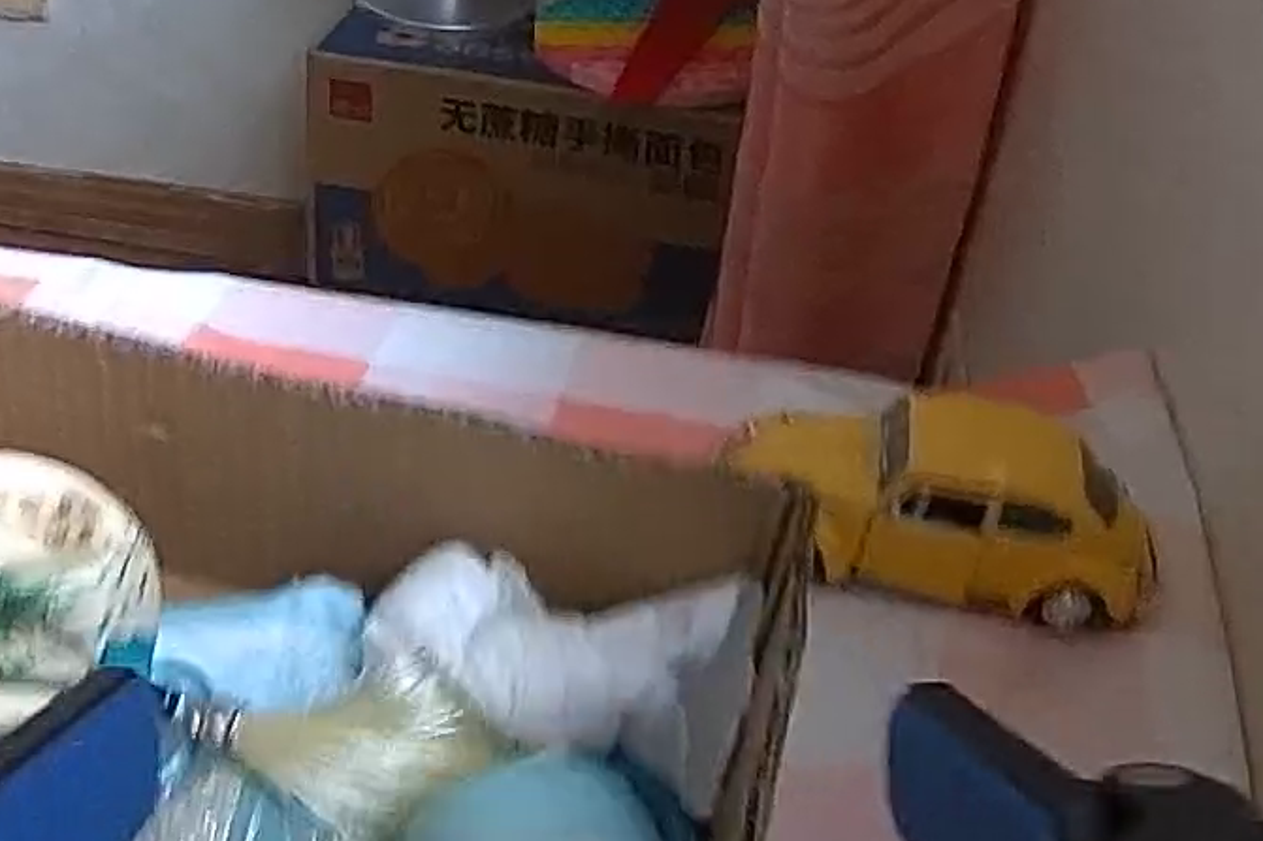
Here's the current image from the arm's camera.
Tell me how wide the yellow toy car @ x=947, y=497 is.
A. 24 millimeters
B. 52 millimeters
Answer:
B
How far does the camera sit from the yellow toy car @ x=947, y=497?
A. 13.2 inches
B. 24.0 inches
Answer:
A
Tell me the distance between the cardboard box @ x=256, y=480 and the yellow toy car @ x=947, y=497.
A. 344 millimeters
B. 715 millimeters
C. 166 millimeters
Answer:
C
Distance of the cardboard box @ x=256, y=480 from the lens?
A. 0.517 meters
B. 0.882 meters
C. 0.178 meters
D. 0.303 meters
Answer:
D
